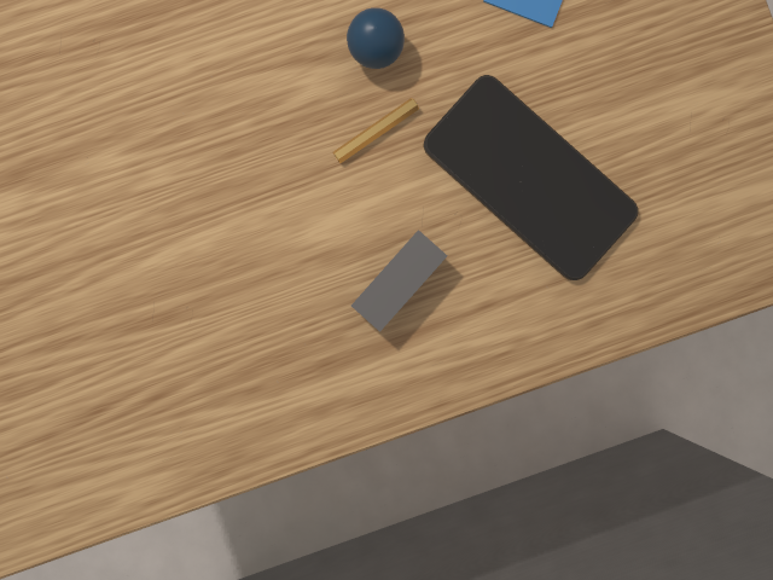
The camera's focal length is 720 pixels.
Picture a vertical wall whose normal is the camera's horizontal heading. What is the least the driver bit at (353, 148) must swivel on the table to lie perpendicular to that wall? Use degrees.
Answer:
56
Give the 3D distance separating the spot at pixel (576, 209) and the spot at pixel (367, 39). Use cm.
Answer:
18.5
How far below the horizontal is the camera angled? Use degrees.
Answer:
89
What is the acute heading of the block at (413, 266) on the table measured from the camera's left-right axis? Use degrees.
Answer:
48
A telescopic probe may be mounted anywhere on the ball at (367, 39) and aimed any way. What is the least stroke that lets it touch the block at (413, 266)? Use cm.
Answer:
11.5
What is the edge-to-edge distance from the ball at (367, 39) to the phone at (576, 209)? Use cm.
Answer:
5.0
